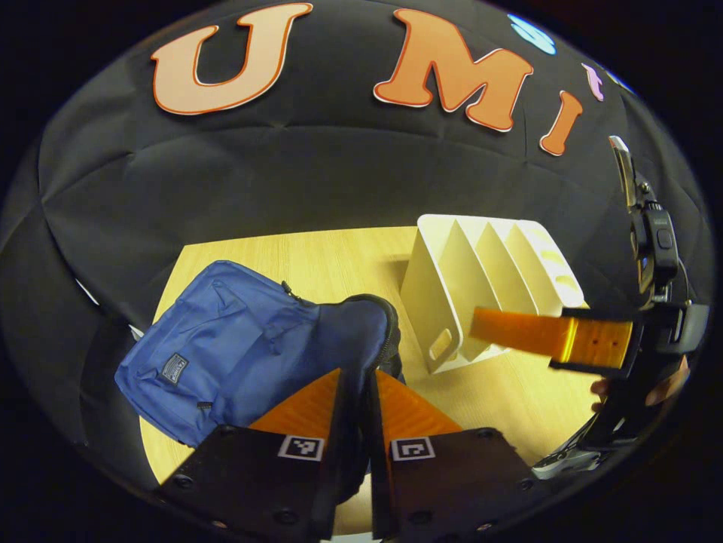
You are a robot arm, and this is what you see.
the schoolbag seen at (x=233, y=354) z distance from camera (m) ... 0.268
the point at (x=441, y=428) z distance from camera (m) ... 0.071
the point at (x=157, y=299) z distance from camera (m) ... 0.519
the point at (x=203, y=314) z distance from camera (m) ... 0.295
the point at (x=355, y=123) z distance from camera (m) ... 0.385
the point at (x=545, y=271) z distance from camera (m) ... 0.378
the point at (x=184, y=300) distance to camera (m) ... 0.297
